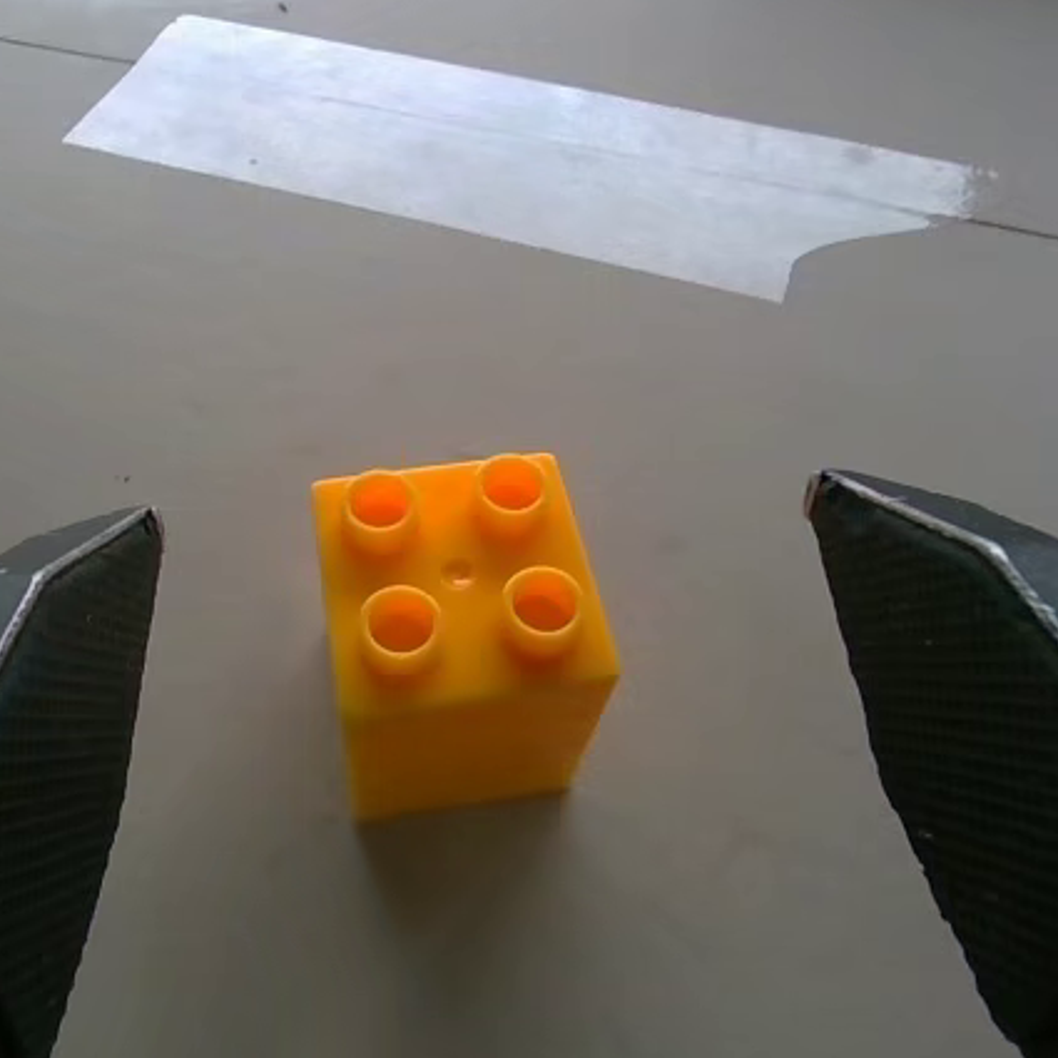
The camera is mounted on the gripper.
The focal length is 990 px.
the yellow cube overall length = 0.05 m
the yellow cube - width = 0.03 m
